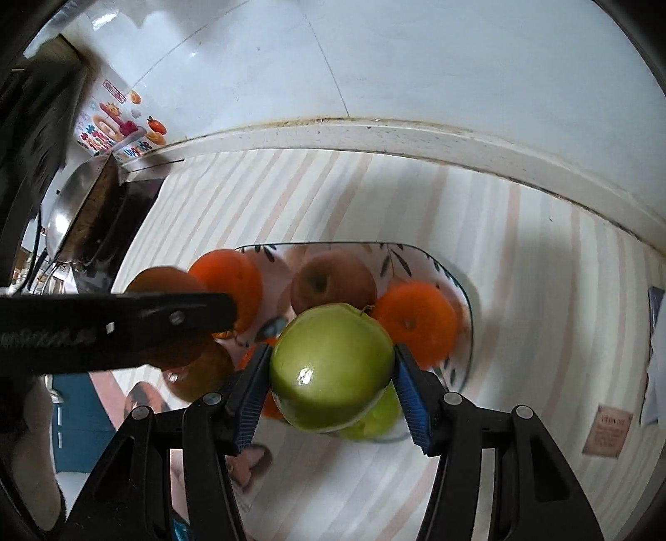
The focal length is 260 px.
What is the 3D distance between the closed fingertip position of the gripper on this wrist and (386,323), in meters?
0.05

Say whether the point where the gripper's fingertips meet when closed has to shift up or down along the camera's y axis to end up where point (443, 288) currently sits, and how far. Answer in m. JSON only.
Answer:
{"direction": "up", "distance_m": 0.032}

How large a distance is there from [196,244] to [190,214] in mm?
74

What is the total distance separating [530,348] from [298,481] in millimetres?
235

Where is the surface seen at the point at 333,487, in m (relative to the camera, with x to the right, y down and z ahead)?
(0.001, 0.179, 0.173)

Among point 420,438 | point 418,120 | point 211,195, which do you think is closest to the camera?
point 420,438

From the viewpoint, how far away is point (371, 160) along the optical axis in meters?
0.28

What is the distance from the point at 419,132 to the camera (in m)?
0.23

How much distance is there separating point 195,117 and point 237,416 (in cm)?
48.1

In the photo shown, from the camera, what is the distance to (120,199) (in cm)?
41.8

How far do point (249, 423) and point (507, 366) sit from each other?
0.20m

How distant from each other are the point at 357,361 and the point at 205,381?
14.7 cm

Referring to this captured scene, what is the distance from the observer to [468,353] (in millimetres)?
157

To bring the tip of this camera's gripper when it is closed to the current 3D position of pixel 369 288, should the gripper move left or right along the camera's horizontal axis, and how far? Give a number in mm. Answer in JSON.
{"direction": "right", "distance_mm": 26}

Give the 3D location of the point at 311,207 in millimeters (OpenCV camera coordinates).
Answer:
(-23, -86, 286)

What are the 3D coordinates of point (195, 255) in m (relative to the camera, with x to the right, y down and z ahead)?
(-0.193, -0.038, 0.327)

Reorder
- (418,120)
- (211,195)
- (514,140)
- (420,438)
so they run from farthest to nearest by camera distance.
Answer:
(211,195), (418,120), (514,140), (420,438)

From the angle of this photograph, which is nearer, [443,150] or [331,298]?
[331,298]

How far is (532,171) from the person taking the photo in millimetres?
190

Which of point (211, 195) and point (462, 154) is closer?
point (462, 154)

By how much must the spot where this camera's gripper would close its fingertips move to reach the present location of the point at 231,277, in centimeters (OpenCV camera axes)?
(-8.3, -4.1, 7.0)

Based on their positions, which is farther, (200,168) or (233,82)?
(200,168)

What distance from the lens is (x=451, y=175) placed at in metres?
0.24

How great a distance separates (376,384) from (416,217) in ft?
0.63

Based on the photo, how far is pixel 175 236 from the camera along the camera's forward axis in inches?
14.38

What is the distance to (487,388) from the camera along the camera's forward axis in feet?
0.54

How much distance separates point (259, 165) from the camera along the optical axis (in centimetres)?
35.2
